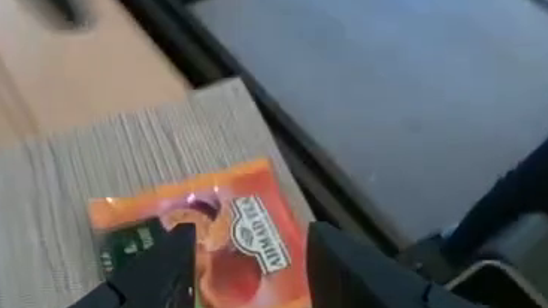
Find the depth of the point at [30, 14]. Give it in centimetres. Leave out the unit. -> 25.6
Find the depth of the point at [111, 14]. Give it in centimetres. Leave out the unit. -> 26.4
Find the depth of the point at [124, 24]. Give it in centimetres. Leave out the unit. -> 26.0
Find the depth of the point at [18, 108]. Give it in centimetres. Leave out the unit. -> 21.5
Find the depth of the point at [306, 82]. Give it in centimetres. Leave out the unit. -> 135.5
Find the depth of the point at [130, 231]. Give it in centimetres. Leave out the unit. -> 18.3
